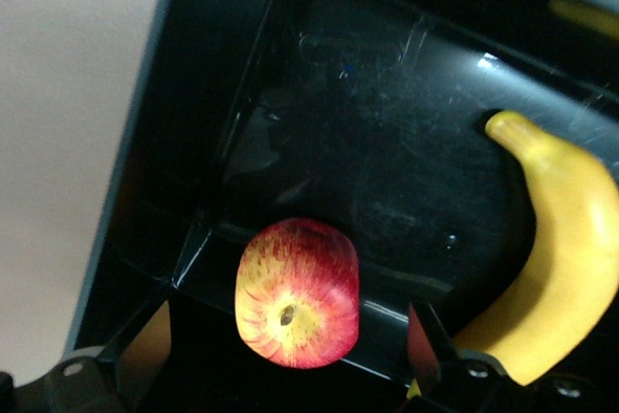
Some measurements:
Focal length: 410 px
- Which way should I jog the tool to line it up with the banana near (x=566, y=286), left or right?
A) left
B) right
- B) right
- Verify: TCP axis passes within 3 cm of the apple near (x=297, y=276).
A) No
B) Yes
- B) Yes
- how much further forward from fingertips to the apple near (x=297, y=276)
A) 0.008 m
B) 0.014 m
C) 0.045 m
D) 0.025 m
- D) 0.025 m
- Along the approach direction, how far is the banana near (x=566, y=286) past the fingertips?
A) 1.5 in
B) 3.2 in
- A) 1.5 in
